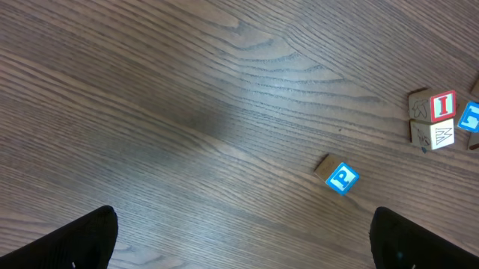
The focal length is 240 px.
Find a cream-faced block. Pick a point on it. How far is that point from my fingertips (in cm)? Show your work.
Where the fingertips would meet: pixel (238, 221), depth ≈ 9.5 cm
Cream-faced block: pixel (431, 134), depth ≈ 27.3 cm
Forward = object depth - fingertip depth = 27.3 - 9.5 = 17.8 cm
Right of the fingertips ≈ 21.8 cm
Down from the fingertips ≈ -3.4 cm
Total distance = sqrt(forward^2 + right^2 + down^2) = sqrt(17.8^2 + 21.8^2 + (-3.4)^2) = 28.3 cm
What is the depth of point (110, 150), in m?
0.258
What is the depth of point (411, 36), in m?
0.276
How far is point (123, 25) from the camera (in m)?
0.233
